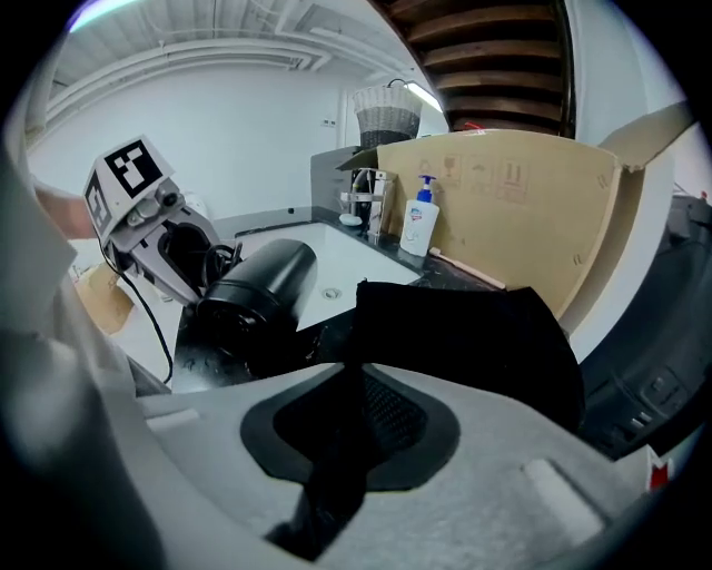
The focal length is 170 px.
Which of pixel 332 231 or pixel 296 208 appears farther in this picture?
pixel 296 208

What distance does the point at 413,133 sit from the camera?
800mm

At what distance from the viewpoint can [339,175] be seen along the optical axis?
0.80 m

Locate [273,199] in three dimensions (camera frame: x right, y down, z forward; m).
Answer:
(-1.094, -1.107, 2.036)

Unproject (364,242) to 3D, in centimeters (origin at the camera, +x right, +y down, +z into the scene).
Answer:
(2.8, -10.5, 44.3)

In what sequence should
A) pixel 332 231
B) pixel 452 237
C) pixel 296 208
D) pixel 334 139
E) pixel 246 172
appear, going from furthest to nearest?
pixel 334 139
pixel 246 172
pixel 296 208
pixel 332 231
pixel 452 237

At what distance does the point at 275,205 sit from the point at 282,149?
2.457 feet

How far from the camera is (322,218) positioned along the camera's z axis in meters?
0.62

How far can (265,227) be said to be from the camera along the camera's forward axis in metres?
0.50

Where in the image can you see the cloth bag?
[467, 334]

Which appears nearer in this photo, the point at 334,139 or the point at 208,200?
the point at 208,200

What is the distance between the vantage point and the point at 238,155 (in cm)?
150.0

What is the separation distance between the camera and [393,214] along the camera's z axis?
17.75 inches

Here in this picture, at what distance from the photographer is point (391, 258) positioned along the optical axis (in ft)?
1.22

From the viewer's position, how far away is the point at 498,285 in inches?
10.83

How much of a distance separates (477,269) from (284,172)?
2.47 m

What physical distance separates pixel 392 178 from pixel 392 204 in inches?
2.68

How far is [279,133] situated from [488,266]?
2.58m
